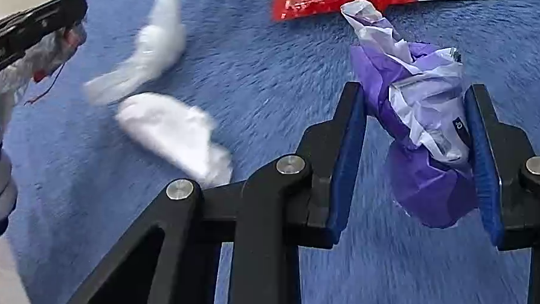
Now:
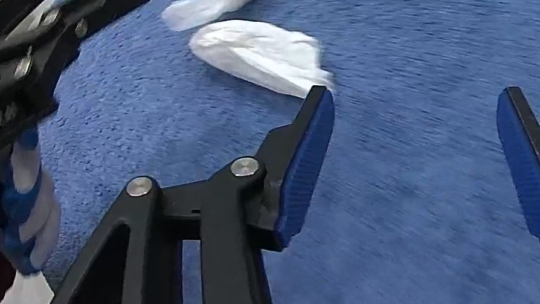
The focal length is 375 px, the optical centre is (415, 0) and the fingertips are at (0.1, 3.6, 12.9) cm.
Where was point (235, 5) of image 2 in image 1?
[154, 75]
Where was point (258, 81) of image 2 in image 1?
[167, 159]
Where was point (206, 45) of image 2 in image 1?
[124, 120]
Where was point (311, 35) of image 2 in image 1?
[210, 110]
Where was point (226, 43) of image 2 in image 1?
[136, 119]
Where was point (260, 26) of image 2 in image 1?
[162, 101]
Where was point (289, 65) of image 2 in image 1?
[185, 145]
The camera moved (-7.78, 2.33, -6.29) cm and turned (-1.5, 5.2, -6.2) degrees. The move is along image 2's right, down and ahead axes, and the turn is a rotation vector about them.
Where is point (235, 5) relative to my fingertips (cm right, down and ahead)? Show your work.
Same point in image 1: (154, 75)
Lens distortion: too large to triangulate
Depth by eye ≈ 26.6 cm
Right of the camera ≈ -14.0 cm
Down from the camera ≈ 0.4 cm
Offset = (right, down, depth) − fingertips = (-14.0, 0.4, 26.6) − (0.1, 3.6, 12.9) = (-14.1, -3.2, 13.7) cm
Between the fingers? no
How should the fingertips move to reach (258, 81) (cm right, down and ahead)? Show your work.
Same point in image 1: (167, 159)
Lens distortion: too large to triangulate
Depth by eye ≈ 23.4 cm
Right of the camera ≈ -10.7 cm
Down from the camera ≈ 5.5 cm
Offset = (right, down, depth) − fingertips = (-10.7, 5.5, 23.4) − (0.1, 3.6, 12.9) = (-10.8, 1.9, 10.5) cm
Between the fingers? no
